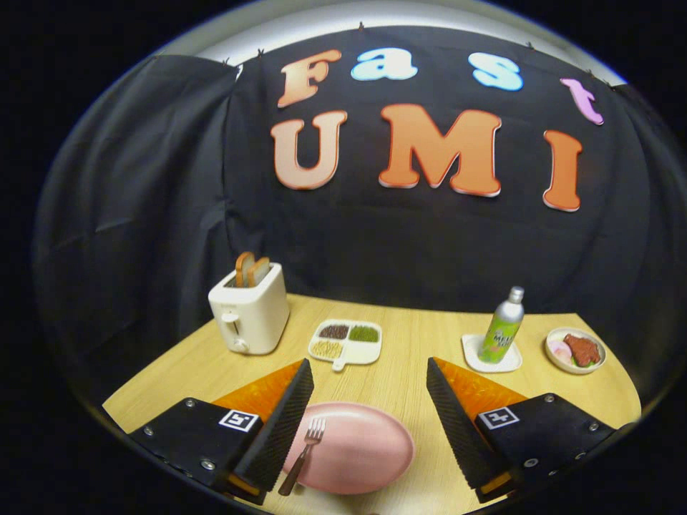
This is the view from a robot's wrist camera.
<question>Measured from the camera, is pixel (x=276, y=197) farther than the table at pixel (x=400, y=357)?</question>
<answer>Yes</answer>
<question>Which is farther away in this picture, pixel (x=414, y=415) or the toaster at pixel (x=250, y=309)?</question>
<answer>toaster at pixel (x=250, y=309)</answer>
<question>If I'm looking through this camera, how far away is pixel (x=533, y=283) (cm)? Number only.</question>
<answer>57.0</answer>
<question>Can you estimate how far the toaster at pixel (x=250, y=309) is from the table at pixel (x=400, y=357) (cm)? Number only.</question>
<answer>33.6</answer>
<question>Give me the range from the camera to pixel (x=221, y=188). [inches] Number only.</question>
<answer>32.7</answer>
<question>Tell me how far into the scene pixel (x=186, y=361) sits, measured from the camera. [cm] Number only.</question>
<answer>41.5</answer>
